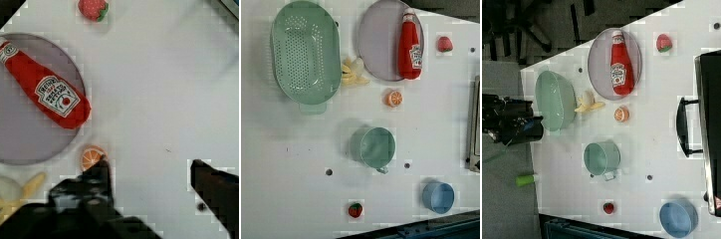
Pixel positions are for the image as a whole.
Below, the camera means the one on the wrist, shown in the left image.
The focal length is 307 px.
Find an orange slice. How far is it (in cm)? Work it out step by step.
Position in the image: (92, 155)
Edge pixels: (79, 163), (100, 147)
Apparent size = sqrt((100 - 79)^2 + (163 - 147)^2) = 26 px
True size: about 5.0 cm
Distance from the camera = focal length * true size / apparent size = 307 * 5.0 / 26 = 59.0 cm
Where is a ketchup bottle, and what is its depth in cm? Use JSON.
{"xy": [43, 90], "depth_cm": 53.9}
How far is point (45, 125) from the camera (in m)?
0.582
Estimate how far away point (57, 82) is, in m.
0.542
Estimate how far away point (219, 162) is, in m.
0.609
